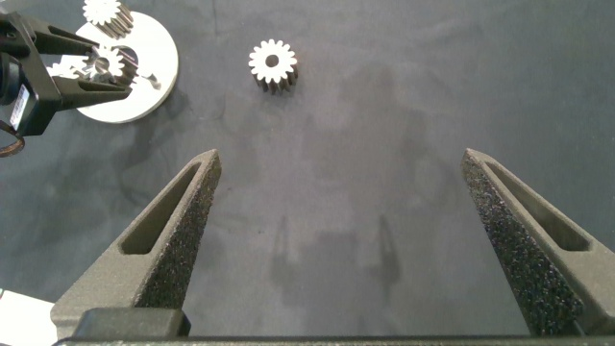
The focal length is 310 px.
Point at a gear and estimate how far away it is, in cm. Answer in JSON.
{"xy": [272, 63], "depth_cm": 33.9}
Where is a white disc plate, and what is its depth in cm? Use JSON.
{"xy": [148, 39], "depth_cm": 37.1}
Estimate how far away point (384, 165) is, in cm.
33.6
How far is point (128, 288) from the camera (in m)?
0.068
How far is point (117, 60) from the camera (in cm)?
31.0
